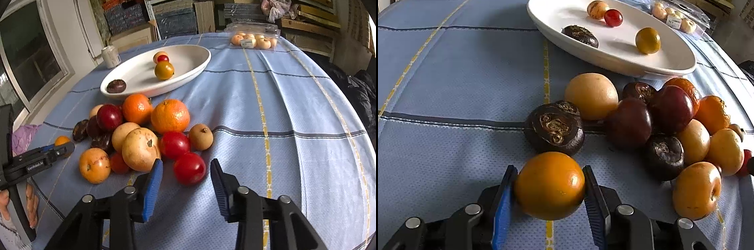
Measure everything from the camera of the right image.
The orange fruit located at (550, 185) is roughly thirty-five millimetres across.
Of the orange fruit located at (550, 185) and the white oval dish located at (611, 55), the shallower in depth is the orange fruit.
